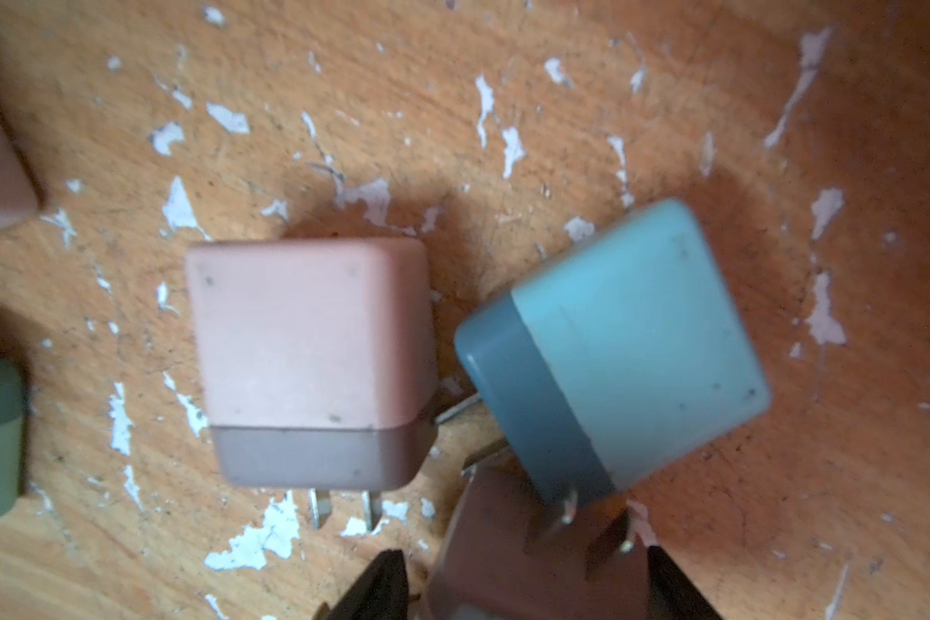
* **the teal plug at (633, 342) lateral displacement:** Right by 1.9 cm
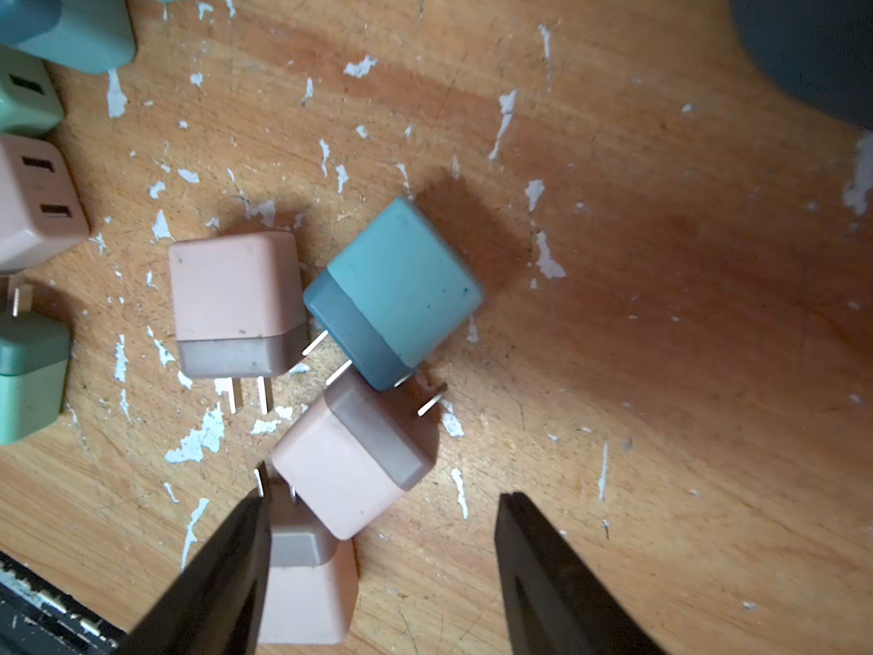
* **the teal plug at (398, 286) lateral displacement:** Right by 0.4 cm
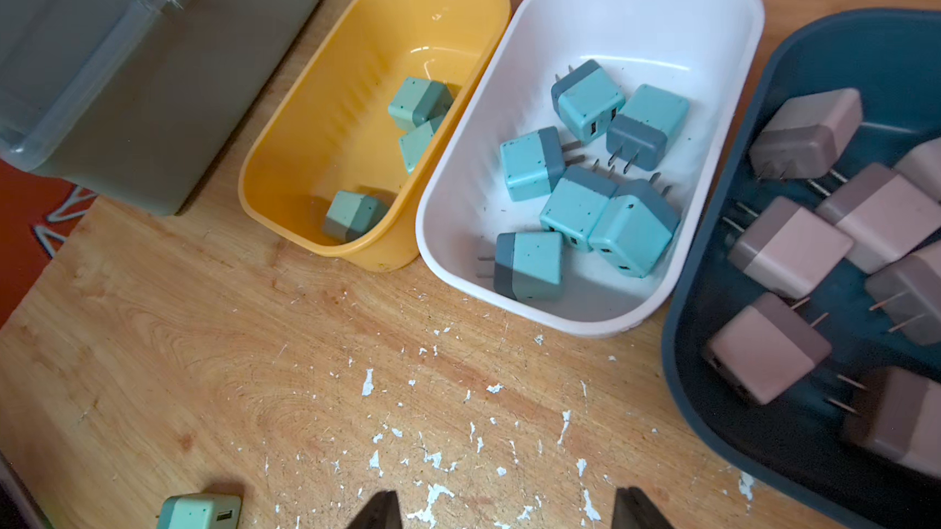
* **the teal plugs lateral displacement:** Right by 5.0 cm
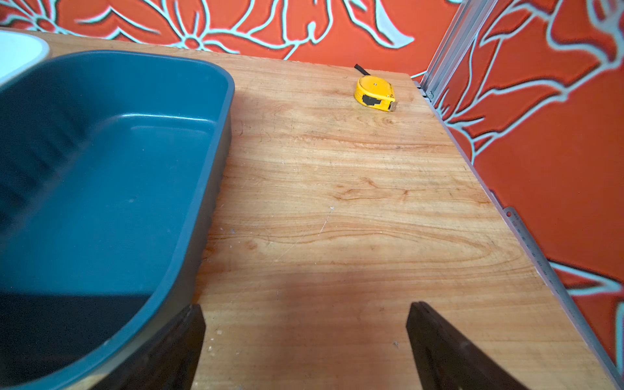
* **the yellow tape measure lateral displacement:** Right by 10.0 cm
